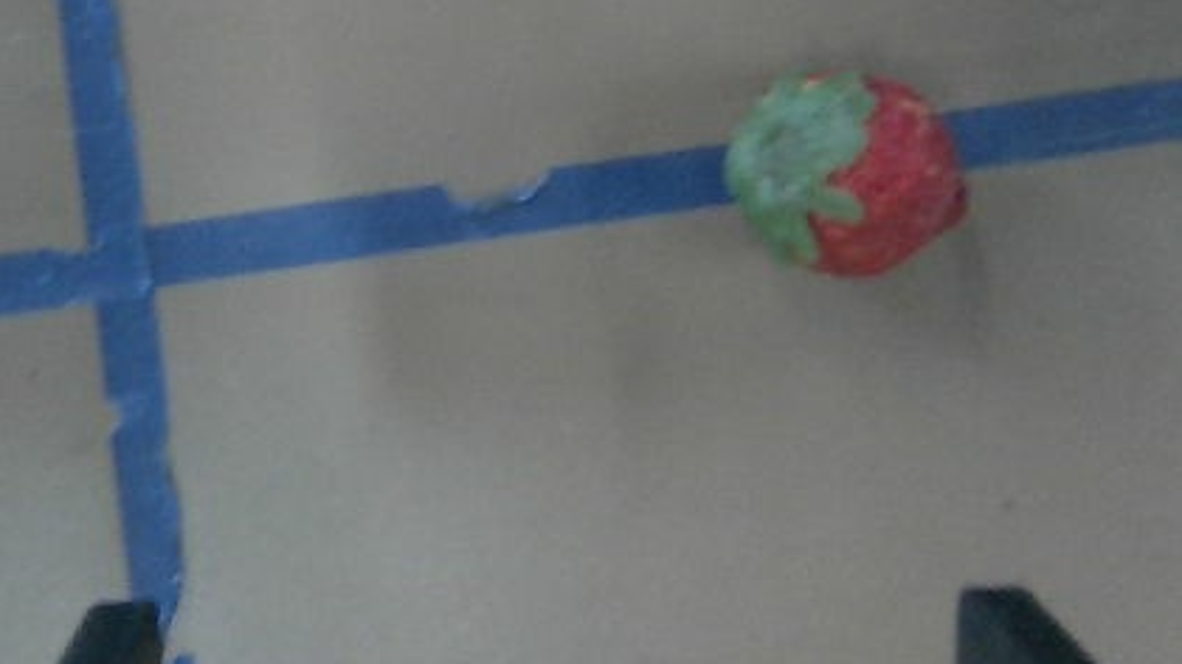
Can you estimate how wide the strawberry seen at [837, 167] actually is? 0.029 m
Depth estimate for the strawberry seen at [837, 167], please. 0.185 m
